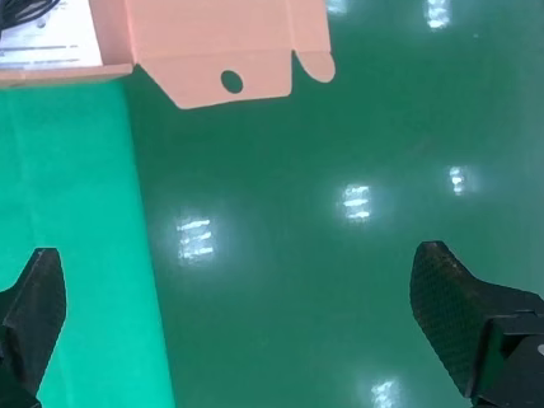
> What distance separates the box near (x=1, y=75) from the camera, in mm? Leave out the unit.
385
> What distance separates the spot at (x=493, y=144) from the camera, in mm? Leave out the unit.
820
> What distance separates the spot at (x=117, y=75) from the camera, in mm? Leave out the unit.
453
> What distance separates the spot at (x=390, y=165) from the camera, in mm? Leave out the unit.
701
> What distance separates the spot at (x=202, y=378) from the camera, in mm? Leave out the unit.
539
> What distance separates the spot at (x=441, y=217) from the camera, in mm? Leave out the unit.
759
